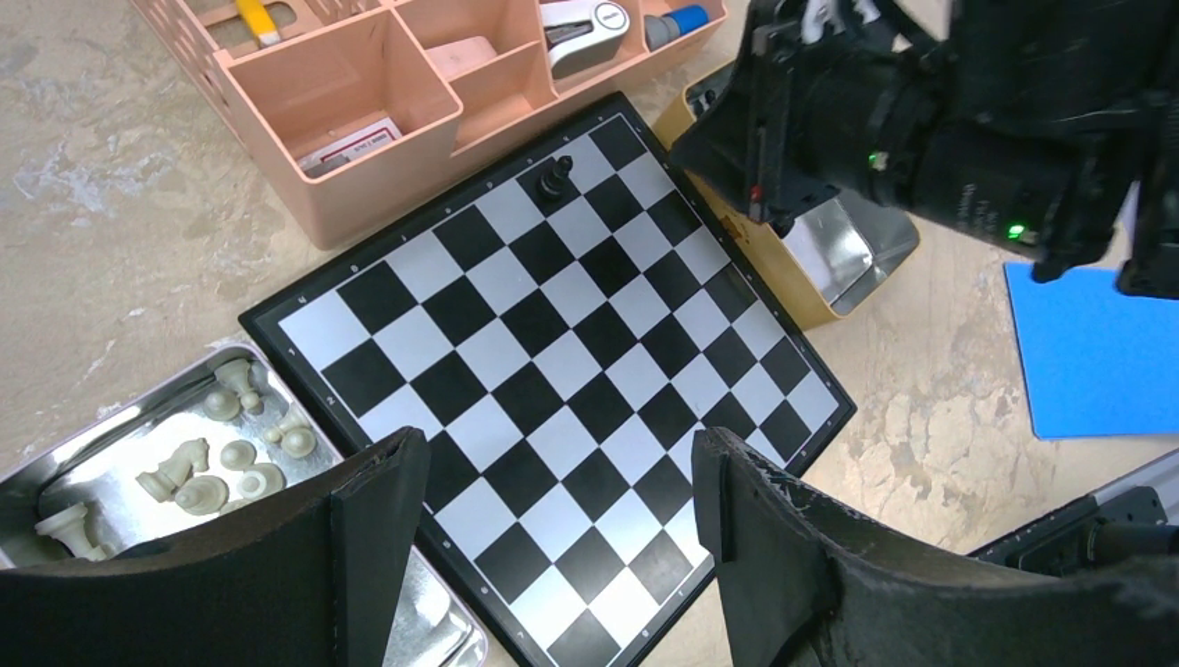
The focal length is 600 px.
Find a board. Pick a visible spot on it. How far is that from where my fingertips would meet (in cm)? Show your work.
Where the fingertips would meet: at (566, 440), depth ≈ 14.8 cm
Board: at (558, 330), depth ≈ 35.9 cm
Forward = object depth − fingertip depth = 35.9 − 14.8 = 21.1 cm
Right of the fingertips ≈ -1.6 cm
Down from the fingertips ≈ -3.1 cm
Distance = √(forward² + right² + down²) = √(21.1² + (-1.6)² + (-3.1)²) = 21.4 cm
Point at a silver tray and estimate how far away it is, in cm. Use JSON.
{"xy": [84, 473], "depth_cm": 27.1}
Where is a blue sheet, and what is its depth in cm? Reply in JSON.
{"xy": [1099, 336], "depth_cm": 56.8}
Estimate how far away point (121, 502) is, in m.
0.274
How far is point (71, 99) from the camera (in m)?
0.306
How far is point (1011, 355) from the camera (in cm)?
52.5
